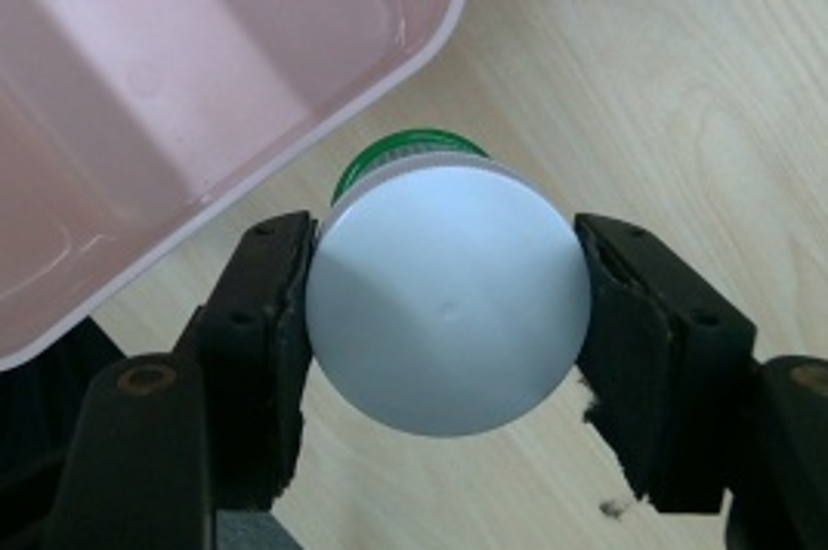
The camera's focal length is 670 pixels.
i need the depth for the small bottle
Reply in plain English. About 3.6 inches.
How much is the width of the small bottle? Reply in plain English. 1.5 inches, roughly.
